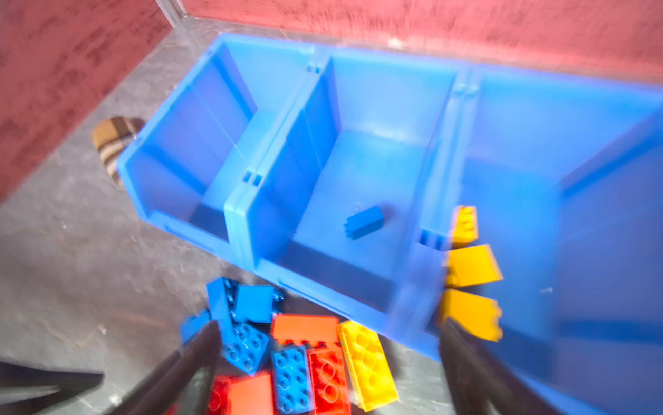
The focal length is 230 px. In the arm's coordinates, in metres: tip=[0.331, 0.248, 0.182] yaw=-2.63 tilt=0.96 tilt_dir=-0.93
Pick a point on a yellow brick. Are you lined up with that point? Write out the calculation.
Yellow brick: at (473, 264)
Where the gripper would land if lowered straight down: (354, 336)
Error right in the picture ~ 0.117 m
Error up in the picture ~ 0.058 m
Picture right, in the arm's axes = (cos(yaw), sin(yaw)) = (cos(-2.63), sin(-2.63)) = (-0.872, -0.490)
Picture up, in the arm's axes = (-sin(yaw), cos(yaw)) = (0.490, -0.872)
Move = error right * picture right + error up * picture up = 0.117 * (-0.872, -0.490) + 0.058 * (0.490, -0.872) = (-0.074, -0.108) m
New position = tip + move = (0.331, 0.248) + (-0.074, -0.108) = (0.257, 0.140) m
Distance to move = sqrt((-0.074)**2 + (-0.108)**2) = 0.131 m
Lined up (within 0.02 m)? 0.131 >= 0.02, so no
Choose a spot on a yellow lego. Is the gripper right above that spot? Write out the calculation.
Yellow lego: at (374, 385)
Where the gripper would land if lowered straight down: (354, 336)
Error right in the picture ~ 0.017 m
Error up in the picture ~ -0.036 m
Picture right, in the arm's axes = (cos(yaw), sin(yaw)) = (cos(-2.63), sin(-2.63)) = (-0.872, -0.490)
Picture up, in the arm's axes = (-sin(yaw), cos(yaw)) = (0.490, -0.872)
Move = error right * picture right + error up * picture up = 0.017 * (-0.872, -0.490) + (-0.036) * (0.490, -0.872) = (-0.032, 0.023) m
New position = tip + move = (0.331, 0.248) + (-0.032, 0.023) = (0.299, 0.271) m
Distance to move = sqrt((-0.032)**2 + 0.023**2) = 0.039 m
Lined up (within 0.02 m)? 0.039 >= 0.02, so no
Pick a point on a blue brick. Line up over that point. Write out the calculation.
Blue brick: at (288, 360)
Where the gripper would land if lowered straight down: (354, 336)
Error right in the picture ~ -0.064 m
Error up in the picture ~ -0.020 m
Picture right, in the arm's axes = (cos(yaw), sin(yaw)) = (cos(-2.63), sin(-2.63)) = (-0.872, -0.490)
Picture up, in the arm's axes = (-sin(yaw), cos(yaw)) = (0.490, -0.872)
Move = error right * picture right + error up * picture up = -0.064 * (-0.872, -0.490) + (-0.020) * (0.490, -0.872) = (0.046, 0.049) m
New position = tip + move = (0.331, 0.248) + (0.046, 0.049) = (0.377, 0.297) m
Distance to move = sqrt(0.046**2 + 0.049**2) = 0.067 m
Lined up before moving (within 0.02 m)? 0.067 >= 0.02, so no
